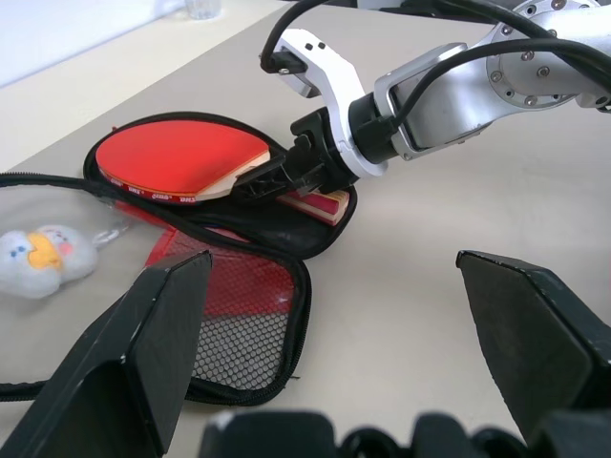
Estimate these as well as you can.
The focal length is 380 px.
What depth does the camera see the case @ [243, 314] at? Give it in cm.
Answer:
25.6 centimeters
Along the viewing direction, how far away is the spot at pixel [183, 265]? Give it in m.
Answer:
0.084 meters
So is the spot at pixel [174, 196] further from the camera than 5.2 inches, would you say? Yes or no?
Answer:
yes
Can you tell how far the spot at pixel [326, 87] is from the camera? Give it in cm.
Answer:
24.1 centimeters
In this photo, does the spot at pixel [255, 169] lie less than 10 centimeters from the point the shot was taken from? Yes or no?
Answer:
no
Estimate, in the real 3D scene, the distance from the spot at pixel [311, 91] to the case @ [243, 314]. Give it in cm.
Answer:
15.9 centimeters
